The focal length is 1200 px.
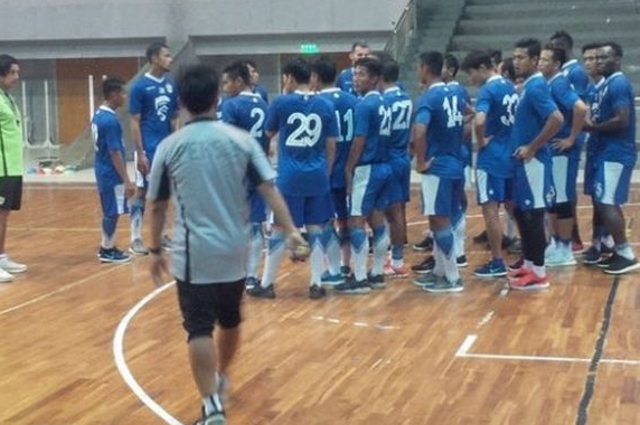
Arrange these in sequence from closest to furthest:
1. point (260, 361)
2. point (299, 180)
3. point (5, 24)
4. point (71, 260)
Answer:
point (260, 361) < point (299, 180) < point (71, 260) < point (5, 24)

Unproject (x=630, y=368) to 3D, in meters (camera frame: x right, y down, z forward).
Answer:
(1.78, 0.89, 6.89)

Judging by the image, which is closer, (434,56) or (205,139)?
(205,139)

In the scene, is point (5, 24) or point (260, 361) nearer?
point (260, 361)

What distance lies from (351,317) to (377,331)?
0.49 metres

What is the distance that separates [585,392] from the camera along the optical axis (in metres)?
6.44

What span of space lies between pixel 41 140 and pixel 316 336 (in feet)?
64.0

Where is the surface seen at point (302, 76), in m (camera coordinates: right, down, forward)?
(-0.12, -0.97, 8.54)

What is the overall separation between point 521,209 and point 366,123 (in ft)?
4.39

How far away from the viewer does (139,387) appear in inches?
263

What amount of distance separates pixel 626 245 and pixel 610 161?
0.72 metres

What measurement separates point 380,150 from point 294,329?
1.77 m

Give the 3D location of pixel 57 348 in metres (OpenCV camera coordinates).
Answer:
(-1.70, 0.88, 7.70)

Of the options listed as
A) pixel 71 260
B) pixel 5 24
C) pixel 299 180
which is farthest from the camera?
pixel 5 24

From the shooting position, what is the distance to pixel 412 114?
9.89m

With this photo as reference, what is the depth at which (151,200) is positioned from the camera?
5.67 meters

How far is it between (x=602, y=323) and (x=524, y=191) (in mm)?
1368

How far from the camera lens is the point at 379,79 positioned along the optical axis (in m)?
9.28

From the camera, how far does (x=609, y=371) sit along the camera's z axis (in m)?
6.84

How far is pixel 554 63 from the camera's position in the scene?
946cm

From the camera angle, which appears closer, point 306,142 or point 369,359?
point 369,359

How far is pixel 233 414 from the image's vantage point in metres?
6.17

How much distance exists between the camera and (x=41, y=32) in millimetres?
24701
